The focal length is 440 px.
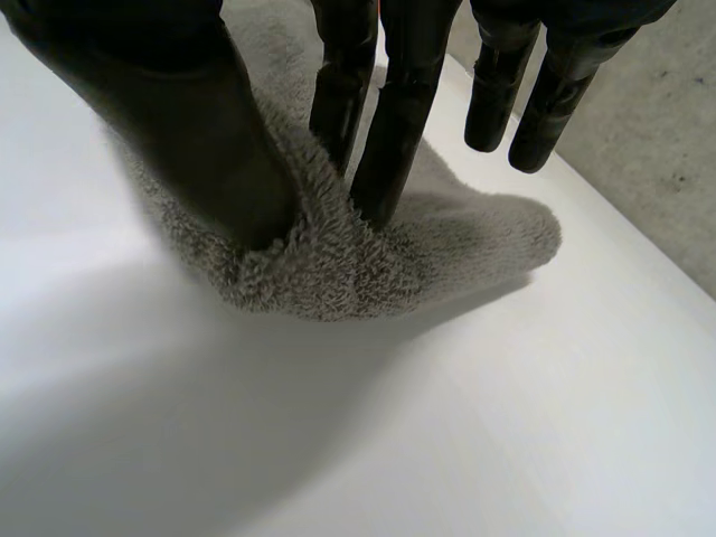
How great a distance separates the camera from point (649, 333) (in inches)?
15.98

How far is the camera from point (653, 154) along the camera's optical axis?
0.573 metres

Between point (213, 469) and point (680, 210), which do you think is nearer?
point (213, 469)

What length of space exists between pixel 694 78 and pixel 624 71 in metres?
0.078

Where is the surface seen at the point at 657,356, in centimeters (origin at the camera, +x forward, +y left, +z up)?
(38.8, -27.0, -8.1)

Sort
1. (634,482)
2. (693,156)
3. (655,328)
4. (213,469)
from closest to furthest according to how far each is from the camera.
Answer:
(213,469)
(634,482)
(655,328)
(693,156)

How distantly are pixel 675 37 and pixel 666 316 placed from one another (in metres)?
0.356

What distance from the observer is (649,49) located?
55.9cm

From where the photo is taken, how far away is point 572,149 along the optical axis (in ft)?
2.092

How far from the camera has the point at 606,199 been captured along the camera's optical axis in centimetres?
61.6

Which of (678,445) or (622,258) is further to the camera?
(622,258)

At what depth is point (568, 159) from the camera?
2.106 ft

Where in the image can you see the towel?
(324, 269)

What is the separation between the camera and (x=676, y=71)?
1.788ft

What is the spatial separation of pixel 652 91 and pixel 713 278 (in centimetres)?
25.1

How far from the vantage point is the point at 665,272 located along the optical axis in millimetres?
527

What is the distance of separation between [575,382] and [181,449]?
272 millimetres

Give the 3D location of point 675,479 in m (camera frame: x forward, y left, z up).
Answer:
(0.303, -0.223, -0.149)
